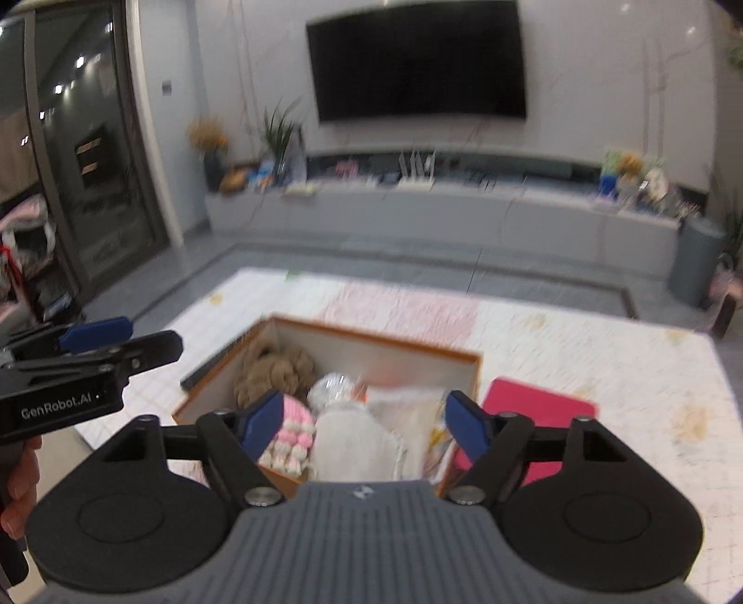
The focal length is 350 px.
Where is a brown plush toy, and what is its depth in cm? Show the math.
Location: (287, 372)
Edges: (241, 369), (309, 388)
Span in pixels = sqrt((309 - 241)^2 + (388 - 369)^2) = 71 px
True span: about 9.3 cm
Distance = focal length * true span / span in pixels = 350 * 9.3 / 71 = 45.8 cm
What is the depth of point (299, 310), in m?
0.70
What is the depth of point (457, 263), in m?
1.64
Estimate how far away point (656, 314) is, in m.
1.13
